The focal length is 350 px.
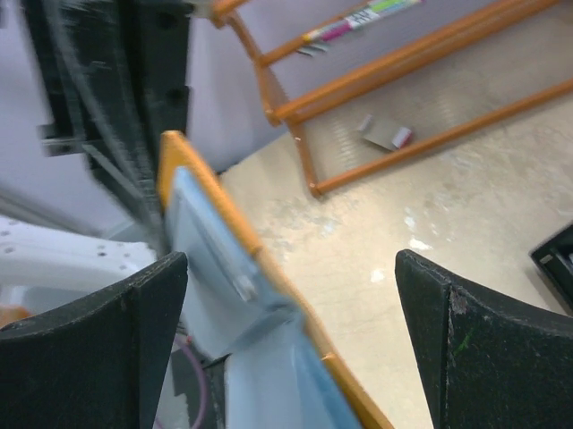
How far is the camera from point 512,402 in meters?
0.071

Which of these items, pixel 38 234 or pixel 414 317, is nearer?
pixel 414 317

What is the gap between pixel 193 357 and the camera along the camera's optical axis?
20.88 inches

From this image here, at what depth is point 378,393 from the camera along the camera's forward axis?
416mm

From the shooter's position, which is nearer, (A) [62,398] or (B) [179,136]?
(A) [62,398]

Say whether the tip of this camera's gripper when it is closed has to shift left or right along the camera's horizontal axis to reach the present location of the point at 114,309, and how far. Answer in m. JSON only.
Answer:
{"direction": "left", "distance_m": 0.044}

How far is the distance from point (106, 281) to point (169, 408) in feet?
0.795

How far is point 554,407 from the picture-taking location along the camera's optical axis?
6.2cm

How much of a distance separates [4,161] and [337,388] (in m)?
0.706

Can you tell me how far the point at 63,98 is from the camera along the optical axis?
0.180m

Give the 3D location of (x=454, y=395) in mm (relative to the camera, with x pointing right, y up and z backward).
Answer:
(44, -48, -95)

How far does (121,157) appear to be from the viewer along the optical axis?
0.529 feet

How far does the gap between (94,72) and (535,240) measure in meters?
0.470

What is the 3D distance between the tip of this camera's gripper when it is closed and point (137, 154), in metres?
0.085

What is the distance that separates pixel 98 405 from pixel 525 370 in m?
0.093

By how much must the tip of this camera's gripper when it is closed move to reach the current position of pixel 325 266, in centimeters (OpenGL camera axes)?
(5.0, -5.4, -36.9)

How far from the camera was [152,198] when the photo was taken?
0.544 ft

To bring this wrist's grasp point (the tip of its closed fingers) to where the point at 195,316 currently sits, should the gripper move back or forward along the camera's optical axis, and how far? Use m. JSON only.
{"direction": "forward", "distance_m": 0.024}

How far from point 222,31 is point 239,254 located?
52.2 cm

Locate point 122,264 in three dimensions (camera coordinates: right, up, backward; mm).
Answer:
(-201, -54, -412)

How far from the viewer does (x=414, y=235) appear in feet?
1.584

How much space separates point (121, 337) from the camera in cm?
9.2

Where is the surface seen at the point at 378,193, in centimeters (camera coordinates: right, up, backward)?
(13.1, 3.9, -53.6)

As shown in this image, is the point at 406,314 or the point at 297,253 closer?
the point at 406,314

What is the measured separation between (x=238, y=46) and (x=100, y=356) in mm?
572

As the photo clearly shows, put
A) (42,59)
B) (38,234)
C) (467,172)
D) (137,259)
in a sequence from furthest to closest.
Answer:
(467,172) > (137,259) > (38,234) > (42,59)

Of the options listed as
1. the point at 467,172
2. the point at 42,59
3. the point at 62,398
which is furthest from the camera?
the point at 467,172
